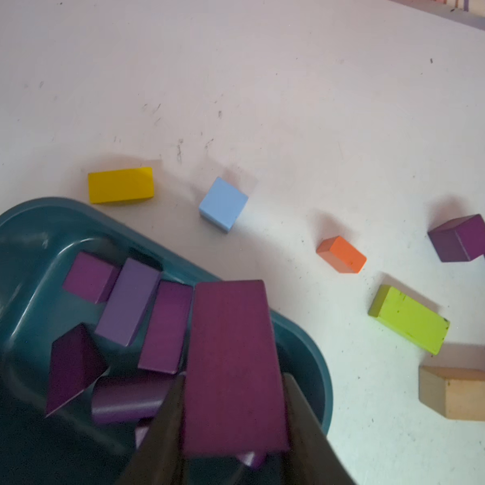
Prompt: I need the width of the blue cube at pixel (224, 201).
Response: Approximately 3.0 cm

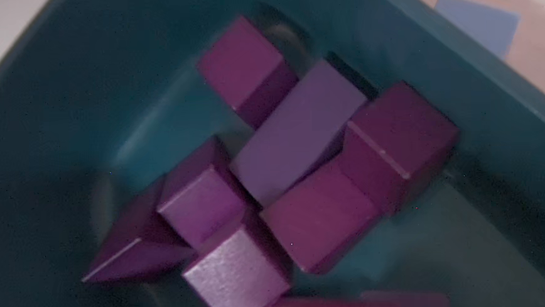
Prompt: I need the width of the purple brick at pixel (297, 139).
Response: Approximately 3.1 cm

